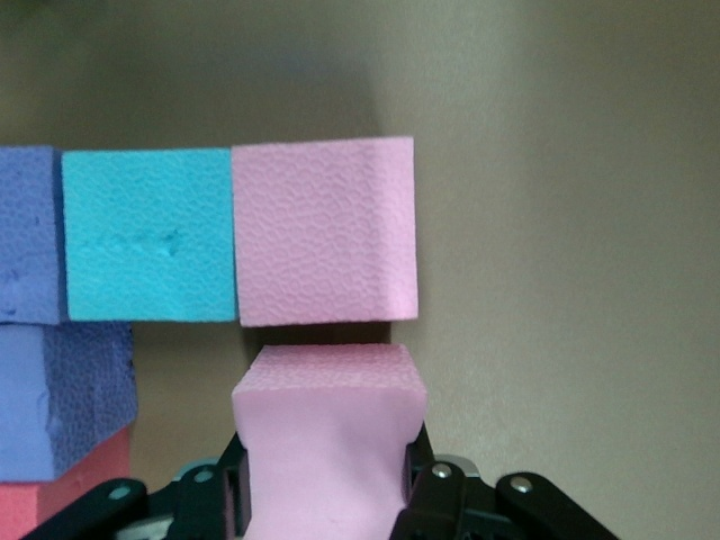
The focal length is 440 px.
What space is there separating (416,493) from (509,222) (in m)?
0.137

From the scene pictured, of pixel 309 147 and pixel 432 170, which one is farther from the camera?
pixel 432 170

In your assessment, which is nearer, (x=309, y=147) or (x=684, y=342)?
(x=309, y=147)

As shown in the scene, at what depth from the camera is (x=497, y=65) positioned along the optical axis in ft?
0.655

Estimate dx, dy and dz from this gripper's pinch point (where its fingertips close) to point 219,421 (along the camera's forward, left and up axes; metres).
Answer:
(0.050, 0.060, -0.014)

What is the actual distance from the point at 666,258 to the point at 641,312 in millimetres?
28

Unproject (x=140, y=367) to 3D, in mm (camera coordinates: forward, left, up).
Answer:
(214, 110, -47)

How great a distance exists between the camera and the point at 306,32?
0.661 ft

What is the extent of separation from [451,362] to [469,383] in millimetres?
13

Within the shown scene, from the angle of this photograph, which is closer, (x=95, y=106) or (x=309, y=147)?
(x=309, y=147)

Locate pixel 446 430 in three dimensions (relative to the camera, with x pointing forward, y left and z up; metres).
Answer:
(0.210, -0.040, -0.077)

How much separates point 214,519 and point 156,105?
0.187m

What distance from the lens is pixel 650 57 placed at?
19.7 cm

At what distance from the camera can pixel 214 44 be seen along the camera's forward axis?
0.666ft

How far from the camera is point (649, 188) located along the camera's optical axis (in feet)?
0.659

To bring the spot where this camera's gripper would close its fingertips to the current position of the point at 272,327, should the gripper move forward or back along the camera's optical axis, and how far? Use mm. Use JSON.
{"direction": "forward", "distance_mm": 47}

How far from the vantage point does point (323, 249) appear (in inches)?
5.68

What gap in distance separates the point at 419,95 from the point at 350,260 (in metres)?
0.102

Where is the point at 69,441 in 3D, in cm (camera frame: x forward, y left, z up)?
(16.3, 11.1, -6.4)

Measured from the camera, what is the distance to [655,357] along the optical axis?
0.674 feet

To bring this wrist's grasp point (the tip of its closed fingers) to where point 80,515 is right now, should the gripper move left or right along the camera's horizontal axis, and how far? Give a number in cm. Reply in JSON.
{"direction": "left", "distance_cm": 5.3}

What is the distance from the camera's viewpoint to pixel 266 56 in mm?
203

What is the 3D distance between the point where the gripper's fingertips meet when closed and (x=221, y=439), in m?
0.081

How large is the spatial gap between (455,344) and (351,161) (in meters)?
0.108

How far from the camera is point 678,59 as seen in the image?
0.646ft
